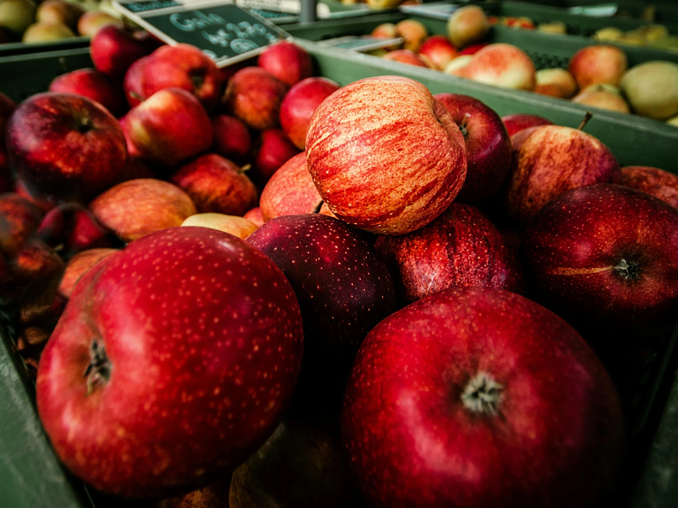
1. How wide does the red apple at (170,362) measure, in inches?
~3.4 in
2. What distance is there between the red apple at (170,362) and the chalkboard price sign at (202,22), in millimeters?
~326 mm
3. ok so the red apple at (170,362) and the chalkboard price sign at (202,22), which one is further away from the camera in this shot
the chalkboard price sign
